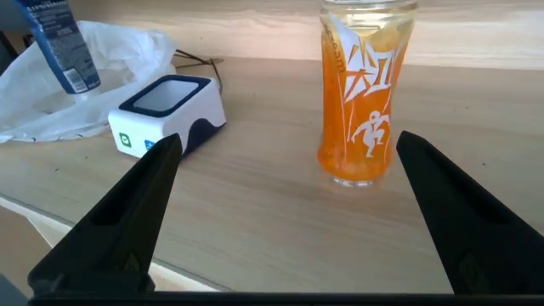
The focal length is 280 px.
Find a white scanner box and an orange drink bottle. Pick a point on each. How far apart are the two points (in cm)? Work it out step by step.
White scanner box: pixel (167, 116), depth ≈ 30.0 cm
Orange drink bottle: pixel (366, 93), depth ≈ 20.3 cm
Difference in the image plane ≈ 18.0 cm
Depth difference = 30.0 - 20.3 = 9.7 cm
Straight-line distance = sqrt(difference in the image plane^2 + depth difference^2) = sqrt(18.0^2 + 9.7^2) = 20.4 cm
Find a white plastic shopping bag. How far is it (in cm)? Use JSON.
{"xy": [52, 93], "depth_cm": 53.0}
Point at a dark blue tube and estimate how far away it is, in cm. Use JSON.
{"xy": [61, 42], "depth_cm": 45.2}
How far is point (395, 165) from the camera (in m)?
0.288
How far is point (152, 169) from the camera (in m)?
0.096
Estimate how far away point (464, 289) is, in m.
0.080
